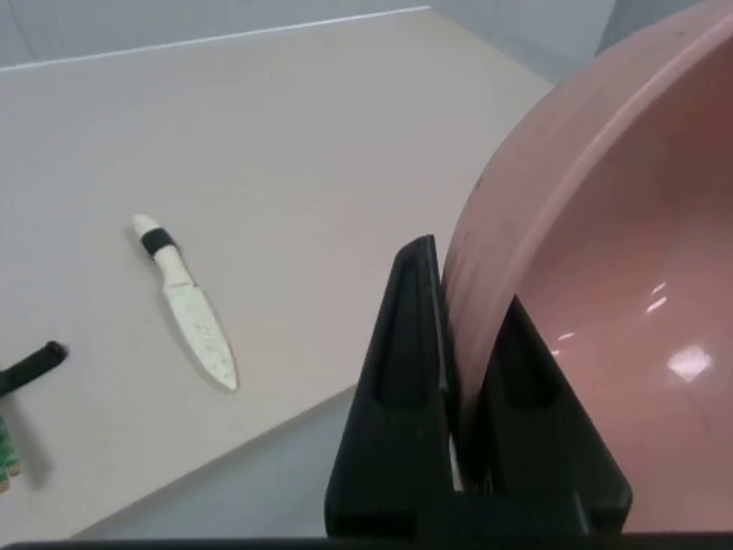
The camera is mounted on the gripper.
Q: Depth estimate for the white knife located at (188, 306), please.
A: The depth is 0.361 m.
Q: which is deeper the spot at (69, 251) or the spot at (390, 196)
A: The more distant is the spot at (390, 196).
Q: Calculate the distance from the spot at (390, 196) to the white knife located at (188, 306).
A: They're about 0.214 m apart.
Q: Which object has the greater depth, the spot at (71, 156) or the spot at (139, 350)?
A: Looks like the spot at (71, 156).
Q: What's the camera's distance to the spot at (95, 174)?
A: The depth is 0.452 m.
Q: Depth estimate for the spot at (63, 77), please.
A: The depth is 0.545 m.
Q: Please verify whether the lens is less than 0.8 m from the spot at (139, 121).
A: yes
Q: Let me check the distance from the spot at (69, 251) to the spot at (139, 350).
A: Best guess: 0.110 m.
